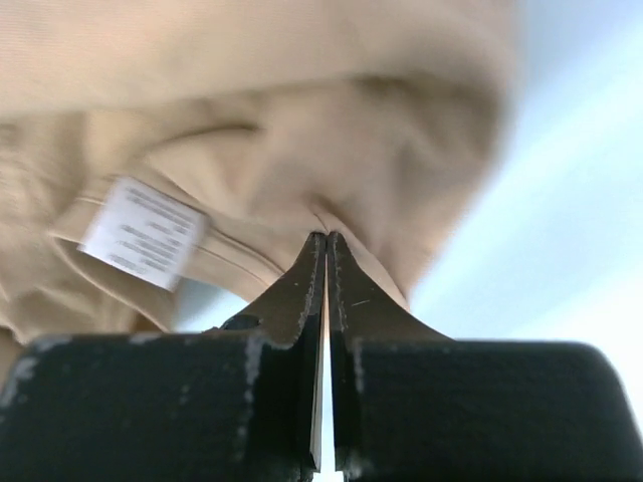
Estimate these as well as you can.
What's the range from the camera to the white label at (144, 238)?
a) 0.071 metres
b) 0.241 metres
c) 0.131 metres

c

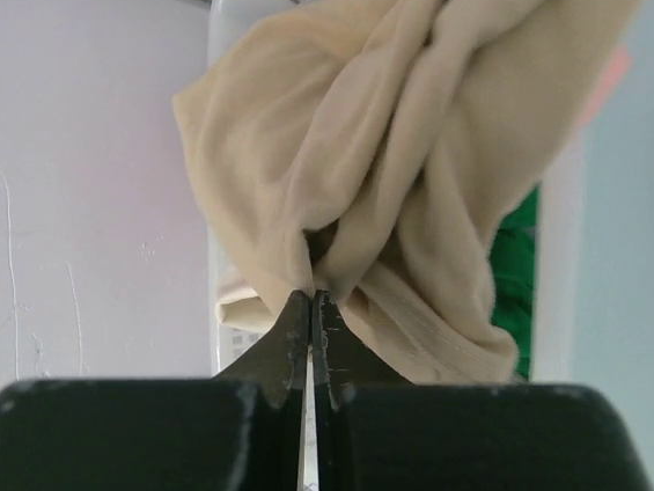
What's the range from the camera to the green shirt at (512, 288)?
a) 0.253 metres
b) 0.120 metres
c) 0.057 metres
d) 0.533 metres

a

